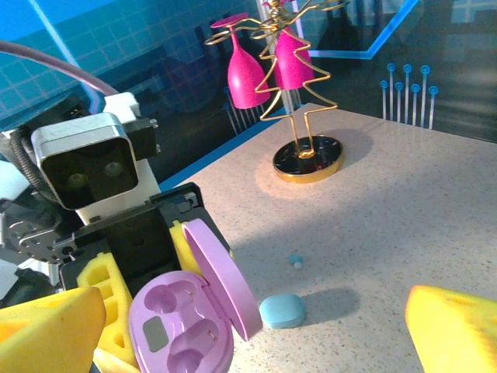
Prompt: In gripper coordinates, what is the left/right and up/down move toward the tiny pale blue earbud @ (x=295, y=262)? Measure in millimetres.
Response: Right 68 millimetres, then down 234 millimetres

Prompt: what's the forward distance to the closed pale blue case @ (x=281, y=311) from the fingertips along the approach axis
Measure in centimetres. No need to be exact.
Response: 21 centimetres

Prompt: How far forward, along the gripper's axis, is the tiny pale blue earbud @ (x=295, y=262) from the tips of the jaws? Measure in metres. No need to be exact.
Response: 0.30 metres

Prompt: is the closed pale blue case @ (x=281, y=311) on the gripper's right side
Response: Yep

